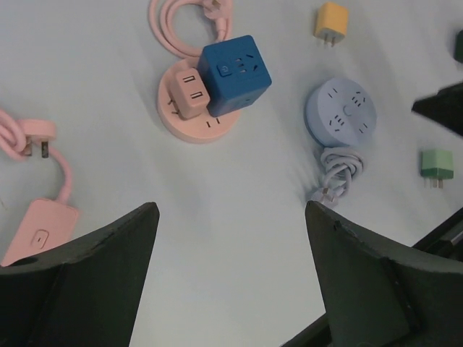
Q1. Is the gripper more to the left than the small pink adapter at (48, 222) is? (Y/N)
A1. N.

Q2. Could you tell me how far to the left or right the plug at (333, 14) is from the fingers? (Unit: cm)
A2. 14.8 centimetres right.

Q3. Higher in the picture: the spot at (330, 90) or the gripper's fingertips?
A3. The spot at (330, 90).

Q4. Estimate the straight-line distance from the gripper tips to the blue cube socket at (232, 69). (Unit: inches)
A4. Approx. 7.2 inches.

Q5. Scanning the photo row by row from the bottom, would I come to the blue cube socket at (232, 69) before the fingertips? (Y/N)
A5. N.

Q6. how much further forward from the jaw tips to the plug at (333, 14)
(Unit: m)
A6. Approx. 0.355 metres.

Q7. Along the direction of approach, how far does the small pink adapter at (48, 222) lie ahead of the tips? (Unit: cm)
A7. Approx. 5.9 centimetres.

